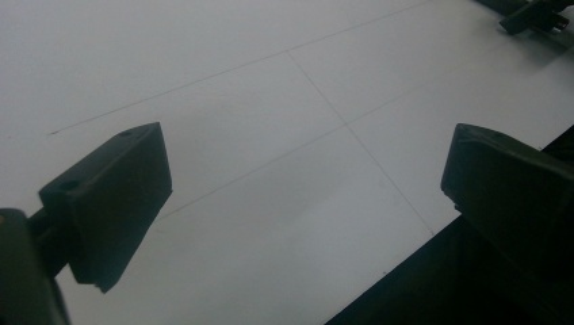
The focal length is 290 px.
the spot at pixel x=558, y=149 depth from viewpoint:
27.2 centimetres
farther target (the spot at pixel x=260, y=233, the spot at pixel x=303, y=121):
The spot at pixel x=303, y=121
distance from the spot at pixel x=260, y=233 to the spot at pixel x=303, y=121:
9.9 centimetres
